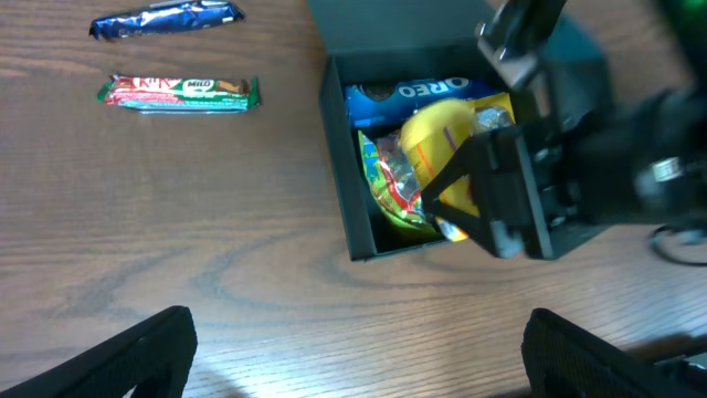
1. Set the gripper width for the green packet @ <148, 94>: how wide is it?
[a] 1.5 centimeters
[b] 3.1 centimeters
[b] 3.1 centimeters
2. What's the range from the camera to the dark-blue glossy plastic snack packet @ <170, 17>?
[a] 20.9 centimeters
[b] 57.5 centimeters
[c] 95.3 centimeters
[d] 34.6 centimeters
[d] 34.6 centimeters
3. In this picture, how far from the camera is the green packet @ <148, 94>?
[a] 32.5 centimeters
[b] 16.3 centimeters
[a] 32.5 centimeters
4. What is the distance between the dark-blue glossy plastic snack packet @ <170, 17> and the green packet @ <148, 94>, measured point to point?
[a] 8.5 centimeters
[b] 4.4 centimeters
[a] 8.5 centimeters
